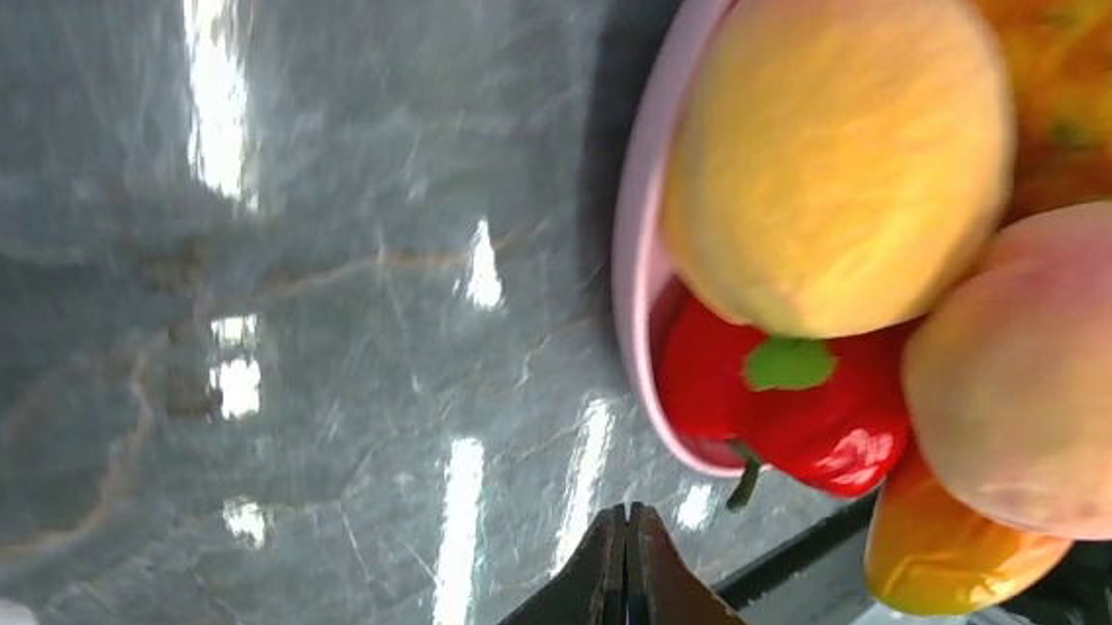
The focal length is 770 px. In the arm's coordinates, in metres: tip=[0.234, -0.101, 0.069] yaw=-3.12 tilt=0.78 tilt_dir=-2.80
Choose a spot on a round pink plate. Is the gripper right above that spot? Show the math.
Round pink plate: at (647, 267)
Spot straight below the gripper: (444, 384)
Gap right in the image ≈ 0.040 m
Gap up in the image ≈ 0.028 m
Image right, in the arm's axes = (cos(yaw), sin(yaw)) = (cos(-3.12), sin(-3.12)) = (-1.000, -0.022)
Image up, in the arm's axes = (-sin(yaw), cos(yaw)) = (0.022, -1.000)
Move = gap right × image right + gap up × image up = 0.040 × (-1.000, -0.022) + 0.028 × (0.022, -1.000) = (-0.039, -0.029) m
New position = tip + move = (0.234, -0.101) + (-0.039, -0.029) = (0.195, -0.130) m
Distance to move = √((-0.039)² + (-0.029)²) = 0.049 m
Lined up (within 0.02 m)? 0.049 ≥ 0.02, so no
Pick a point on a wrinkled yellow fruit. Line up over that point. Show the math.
Wrinkled yellow fruit: at (842, 153)
Spot straight below the gripper: (444, 384)
Gap right in the image ≈ 0.052 m
Gap up in the image ≈ 0.060 m
Image right, in the arm's axes = (cos(yaw), sin(yaw)) = (cos(-3.12), sin(-3.12)) = (-1.000, -0.022)
Image up, in the arm's axes = (-sin(yaw), cos(yaw)) = (0.022, -1.000)
Move = gap right × image right + gap up × image up = 0.052 × (-1.000, -0.022) + 0.060 × (0.022, -1.000) = (-0.051, -0.061) m
New position = tip + move = (0.234, -0.101) + (-0.051, -0.061) = (0.183, -0.162) m
Distance to move = √((-0.051)² + (-0.061)²) = 0.080 m
Lined up to begin with (within 0.02 m)? 0.080 ≥ 0.02, so no
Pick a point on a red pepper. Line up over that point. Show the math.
Red pepper: at (811, 408)
Spot straight below the gripper: (444, 384)
Gap right in the image ≈ 0.072 m
Gap up in the image ≈ -0.013 m
Image right, in the arm's axes = (cos(yaw), sin(yaw)) = (cos(-3.12), sin(-3.12)) = (-1.000, -0.022)
Image up, in the arm's axes = (-sin(yaw), cos(yaw)) = (0.022, -1.000)
Move = gap right × image right + gap up × image up = 0.072 × (-1.000, -0.022) + (-0.013) × (0.022, -1.000) = (-0.072, 0.011) m
New position = tip + move = (0.234, -0.101) + (-0.072, 0.011) = (0.162, -0.090) m
Distance to move = √((-0.072)² + 0.011²) = 0.073 m
Lined up to begin with (within 0.02 m)? 0.073 ≥ 0.02, so no
